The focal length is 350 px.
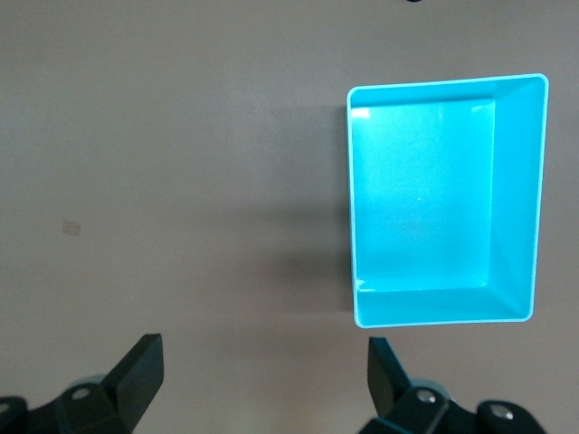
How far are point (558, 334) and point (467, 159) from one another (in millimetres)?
337

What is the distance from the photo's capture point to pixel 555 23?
0.494m

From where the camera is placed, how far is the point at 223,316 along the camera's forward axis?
598 millimetres

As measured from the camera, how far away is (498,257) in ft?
1.752

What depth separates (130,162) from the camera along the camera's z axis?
21.93 inches

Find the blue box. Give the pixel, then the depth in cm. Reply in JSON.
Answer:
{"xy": [426, 208], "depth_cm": 54.8}

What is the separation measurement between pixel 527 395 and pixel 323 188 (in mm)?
505

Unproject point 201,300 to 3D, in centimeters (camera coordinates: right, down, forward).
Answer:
(-15.4, 14.0, 59.4)

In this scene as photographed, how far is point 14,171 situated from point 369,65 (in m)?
0.591

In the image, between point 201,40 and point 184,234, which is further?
point 184,234

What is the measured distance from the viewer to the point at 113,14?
518 millimetres

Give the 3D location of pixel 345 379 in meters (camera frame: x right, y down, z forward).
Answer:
(0.093, 0.281, 0.609)

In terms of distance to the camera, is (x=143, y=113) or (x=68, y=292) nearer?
(x=143, y=113)

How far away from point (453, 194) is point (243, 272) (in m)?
0.357

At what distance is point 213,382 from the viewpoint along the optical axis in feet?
2.040

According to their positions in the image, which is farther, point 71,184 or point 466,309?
point 71,184

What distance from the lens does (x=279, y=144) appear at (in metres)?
0.542

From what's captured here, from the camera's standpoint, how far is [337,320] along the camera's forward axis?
0.590 meters
